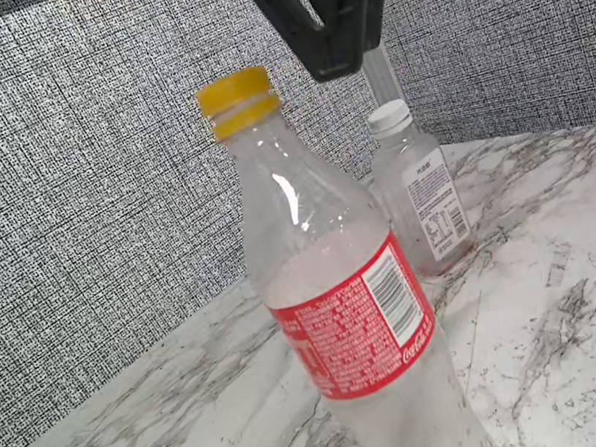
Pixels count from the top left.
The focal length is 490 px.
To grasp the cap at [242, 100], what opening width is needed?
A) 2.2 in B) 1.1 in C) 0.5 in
B
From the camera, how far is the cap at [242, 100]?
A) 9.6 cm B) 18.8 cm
B
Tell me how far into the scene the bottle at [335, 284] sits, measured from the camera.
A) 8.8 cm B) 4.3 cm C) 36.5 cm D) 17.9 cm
D
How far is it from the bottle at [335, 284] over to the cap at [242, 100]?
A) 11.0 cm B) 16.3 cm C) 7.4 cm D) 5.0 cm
C
